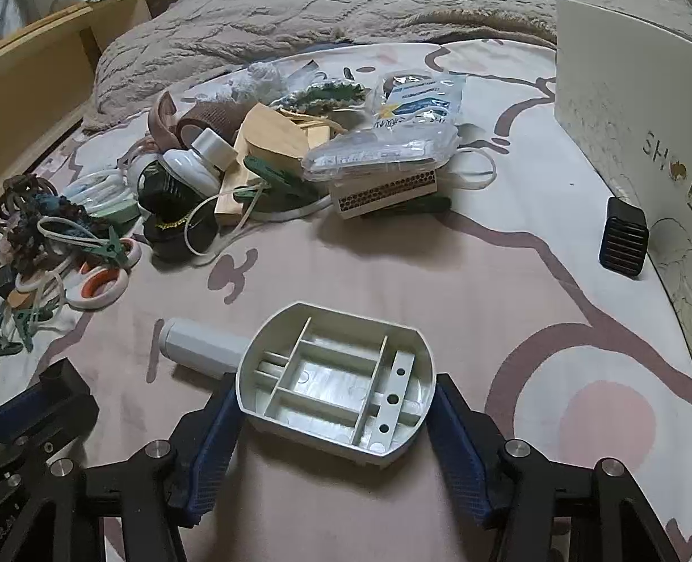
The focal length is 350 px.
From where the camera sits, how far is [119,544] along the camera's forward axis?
3.44 inches

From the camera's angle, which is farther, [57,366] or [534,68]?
[534,68]

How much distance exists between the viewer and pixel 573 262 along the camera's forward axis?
0.146 metres

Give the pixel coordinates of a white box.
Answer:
(676, 115)

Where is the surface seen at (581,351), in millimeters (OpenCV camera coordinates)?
(95, 28, 117)

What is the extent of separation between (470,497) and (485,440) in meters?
0.015

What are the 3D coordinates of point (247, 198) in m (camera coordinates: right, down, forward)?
(-0.059, -0.050, 0.201)

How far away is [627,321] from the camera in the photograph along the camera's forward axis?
4.68 inches

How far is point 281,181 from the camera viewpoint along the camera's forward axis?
0.193 metres

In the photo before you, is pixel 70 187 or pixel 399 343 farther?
pixel 70 187

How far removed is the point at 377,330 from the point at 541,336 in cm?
6.9

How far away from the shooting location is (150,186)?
18.7 centimetres

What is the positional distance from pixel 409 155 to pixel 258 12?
2.043ft

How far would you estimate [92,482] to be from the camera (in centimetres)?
5.8

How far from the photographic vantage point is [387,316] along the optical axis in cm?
14.6

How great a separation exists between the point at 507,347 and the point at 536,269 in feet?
0.152

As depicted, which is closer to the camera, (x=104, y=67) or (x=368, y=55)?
(x=368, y=55)

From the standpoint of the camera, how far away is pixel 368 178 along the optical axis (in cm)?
16.6

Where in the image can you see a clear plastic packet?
[379, 149]

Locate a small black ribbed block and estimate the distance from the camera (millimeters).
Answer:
(623, 238), 129 millimeters
